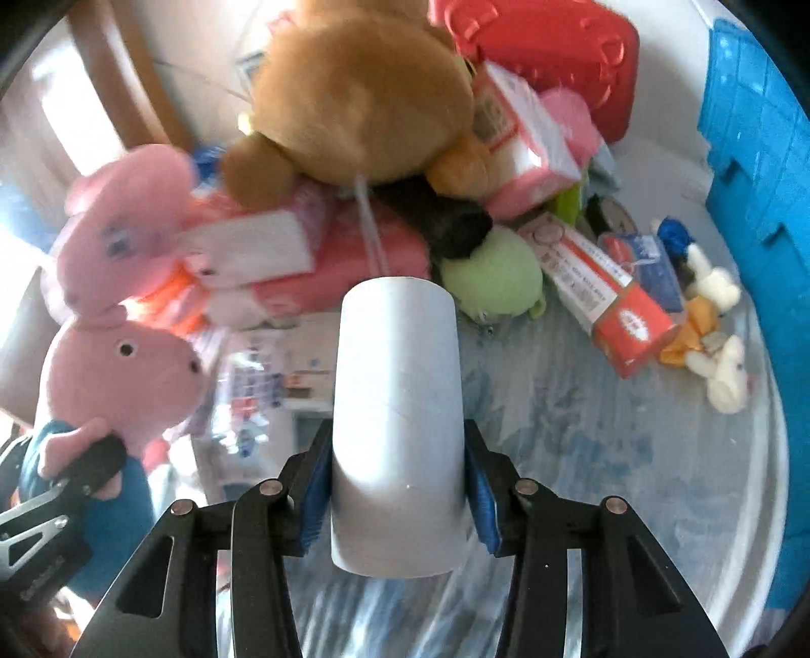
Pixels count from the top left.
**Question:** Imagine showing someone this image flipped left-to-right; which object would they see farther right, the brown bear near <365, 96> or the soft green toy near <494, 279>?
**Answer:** the brown bear

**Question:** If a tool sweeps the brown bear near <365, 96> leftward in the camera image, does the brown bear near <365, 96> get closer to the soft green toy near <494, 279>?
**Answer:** no

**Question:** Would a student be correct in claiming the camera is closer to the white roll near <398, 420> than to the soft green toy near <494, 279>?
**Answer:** yes

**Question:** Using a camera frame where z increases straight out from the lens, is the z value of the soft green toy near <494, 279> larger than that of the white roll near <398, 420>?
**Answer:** yes

